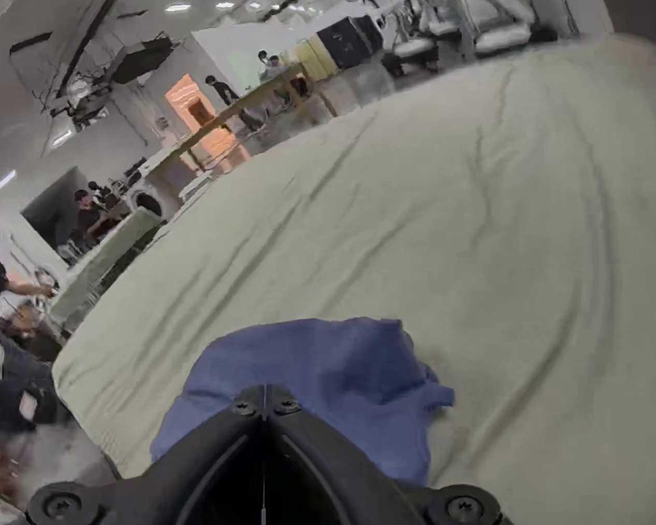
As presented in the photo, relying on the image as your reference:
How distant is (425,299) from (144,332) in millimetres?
487

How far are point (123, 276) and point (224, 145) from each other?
687.5 cm

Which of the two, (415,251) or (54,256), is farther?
(54,256)

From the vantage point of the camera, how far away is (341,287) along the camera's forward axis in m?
0.313

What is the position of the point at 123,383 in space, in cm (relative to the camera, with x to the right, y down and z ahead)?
(-32.5, 20.3, 36.9)

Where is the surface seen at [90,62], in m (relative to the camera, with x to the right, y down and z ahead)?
(-5.515, -5.119, 4.367)

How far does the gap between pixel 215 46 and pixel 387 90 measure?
516.0 centimetres

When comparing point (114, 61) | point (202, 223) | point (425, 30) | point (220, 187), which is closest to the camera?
point (202, 223)

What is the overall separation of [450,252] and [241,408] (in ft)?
0.814

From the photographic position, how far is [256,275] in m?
0.415

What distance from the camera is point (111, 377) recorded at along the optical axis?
1.328 ft

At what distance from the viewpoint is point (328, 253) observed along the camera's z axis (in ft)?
1.218

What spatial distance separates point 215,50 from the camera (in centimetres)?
549.7

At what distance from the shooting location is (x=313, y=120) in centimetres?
182.9

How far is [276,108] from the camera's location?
6.405m

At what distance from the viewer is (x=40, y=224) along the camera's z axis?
4.475 meters

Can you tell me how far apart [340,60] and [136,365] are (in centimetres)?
818.6

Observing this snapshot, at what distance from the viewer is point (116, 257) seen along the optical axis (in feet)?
5.437

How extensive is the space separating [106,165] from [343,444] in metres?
8.130

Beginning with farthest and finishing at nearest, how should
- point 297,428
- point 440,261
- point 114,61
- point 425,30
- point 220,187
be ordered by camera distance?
point 114,61 → point 425,30 → point 220,187 → point 440,261 → point 297,428

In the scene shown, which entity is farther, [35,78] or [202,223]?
[35,78]

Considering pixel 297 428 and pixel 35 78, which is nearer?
pixel 297 428

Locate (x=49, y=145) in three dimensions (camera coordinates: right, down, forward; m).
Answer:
(-6.516, -2.962, 4.400)
